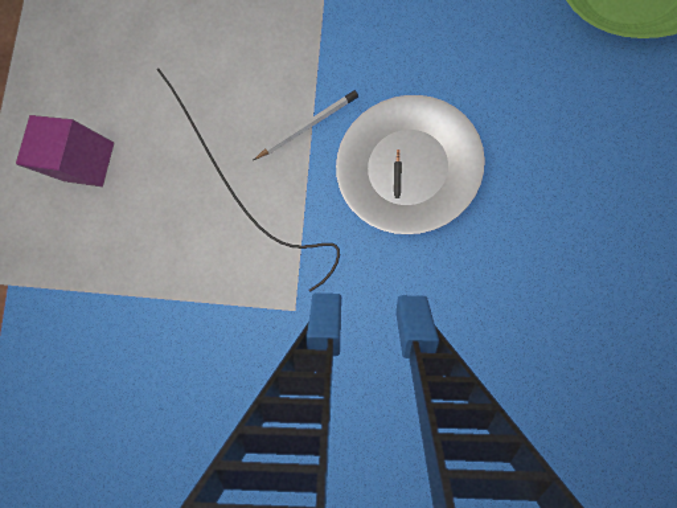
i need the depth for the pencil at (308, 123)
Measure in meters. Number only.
0.371
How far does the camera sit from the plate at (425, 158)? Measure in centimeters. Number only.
34.9
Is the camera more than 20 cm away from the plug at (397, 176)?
Yes.
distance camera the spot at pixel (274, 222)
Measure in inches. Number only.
14.6
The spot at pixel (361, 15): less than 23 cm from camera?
No.
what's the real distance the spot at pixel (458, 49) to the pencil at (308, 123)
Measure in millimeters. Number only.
178
